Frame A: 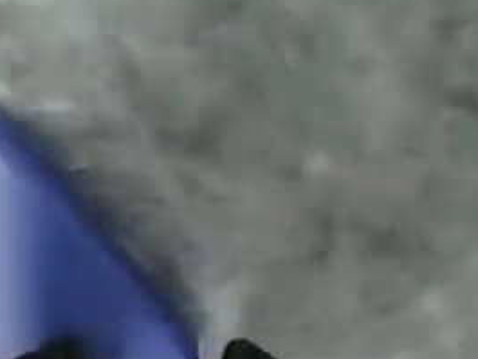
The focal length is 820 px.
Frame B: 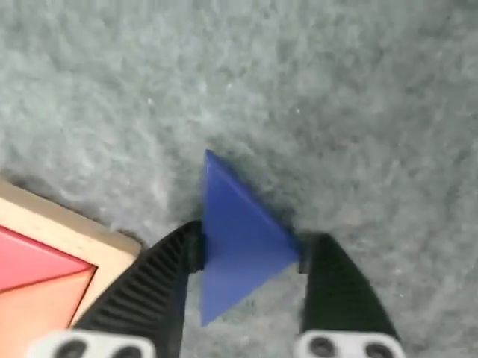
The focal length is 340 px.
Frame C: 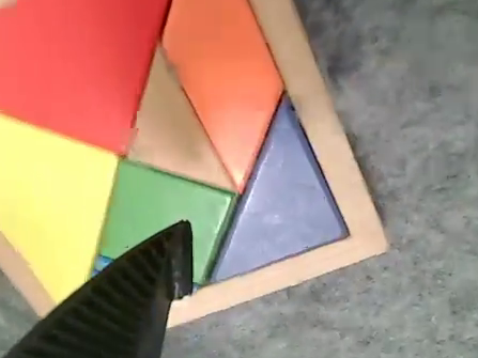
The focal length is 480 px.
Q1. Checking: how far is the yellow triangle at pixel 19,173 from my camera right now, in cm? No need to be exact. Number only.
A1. 16

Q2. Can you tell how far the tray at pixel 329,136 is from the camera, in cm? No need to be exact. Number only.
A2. 14

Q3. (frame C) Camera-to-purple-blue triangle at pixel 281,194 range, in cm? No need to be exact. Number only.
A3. 15

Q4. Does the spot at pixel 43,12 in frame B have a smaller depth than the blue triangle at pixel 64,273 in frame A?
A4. yes

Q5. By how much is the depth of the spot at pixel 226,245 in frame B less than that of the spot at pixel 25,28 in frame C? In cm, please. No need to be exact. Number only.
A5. 2

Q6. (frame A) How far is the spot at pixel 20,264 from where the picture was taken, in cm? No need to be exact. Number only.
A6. 11

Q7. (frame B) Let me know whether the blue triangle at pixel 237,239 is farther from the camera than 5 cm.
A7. yes

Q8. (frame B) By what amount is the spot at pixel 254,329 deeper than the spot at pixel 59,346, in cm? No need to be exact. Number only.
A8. 7

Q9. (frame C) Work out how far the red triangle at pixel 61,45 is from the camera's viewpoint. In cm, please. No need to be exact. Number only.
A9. 14

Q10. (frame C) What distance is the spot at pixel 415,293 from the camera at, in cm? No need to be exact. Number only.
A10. 17

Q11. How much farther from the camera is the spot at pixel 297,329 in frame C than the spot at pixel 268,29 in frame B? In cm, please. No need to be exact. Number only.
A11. 9

